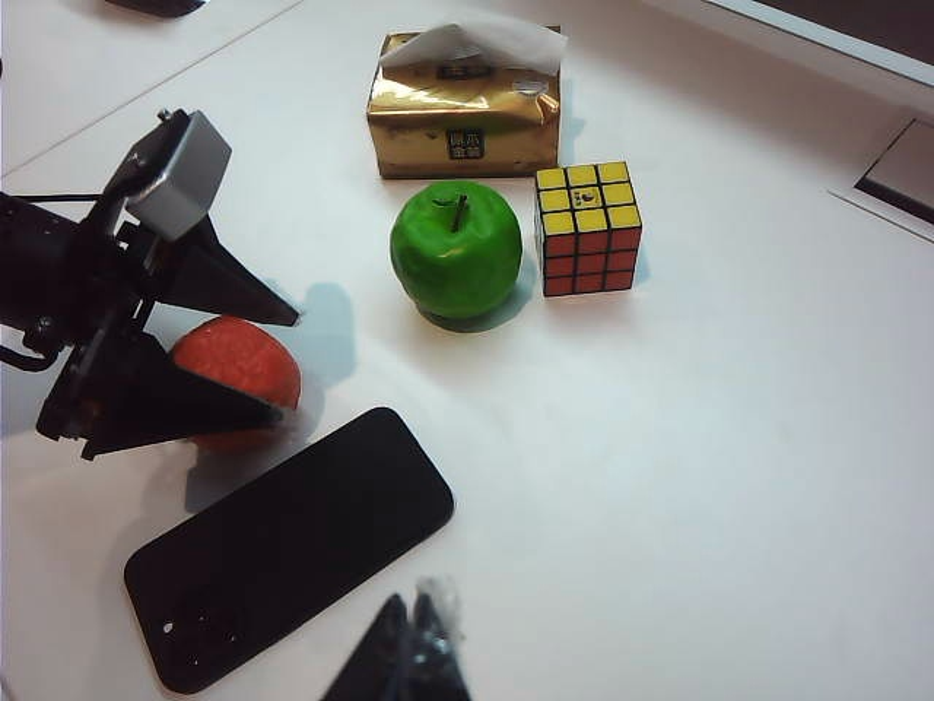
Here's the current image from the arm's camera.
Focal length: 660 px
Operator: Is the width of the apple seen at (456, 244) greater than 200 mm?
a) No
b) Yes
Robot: a
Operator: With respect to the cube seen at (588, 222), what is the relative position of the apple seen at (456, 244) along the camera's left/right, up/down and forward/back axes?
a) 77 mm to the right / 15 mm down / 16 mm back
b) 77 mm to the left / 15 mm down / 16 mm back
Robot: b
